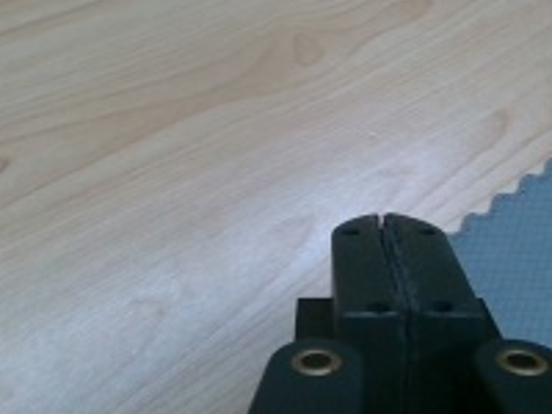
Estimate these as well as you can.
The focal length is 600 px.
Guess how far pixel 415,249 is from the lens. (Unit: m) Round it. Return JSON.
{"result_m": 0.10}

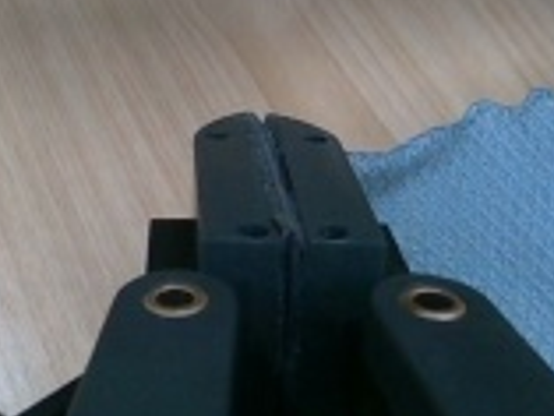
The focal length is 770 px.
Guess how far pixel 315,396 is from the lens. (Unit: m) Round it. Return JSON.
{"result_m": 0.08}

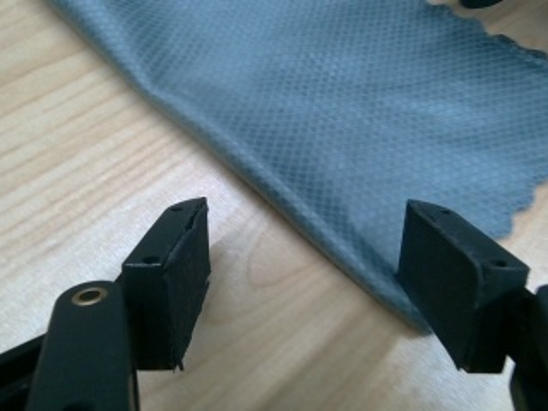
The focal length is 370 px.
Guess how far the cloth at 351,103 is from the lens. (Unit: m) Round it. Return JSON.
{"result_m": 0.14}

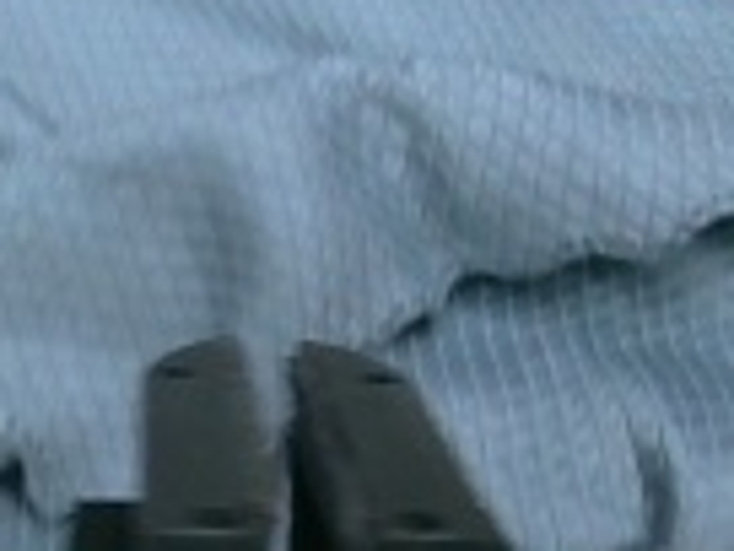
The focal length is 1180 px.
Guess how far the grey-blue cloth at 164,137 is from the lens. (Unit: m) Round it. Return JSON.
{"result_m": 0.12}

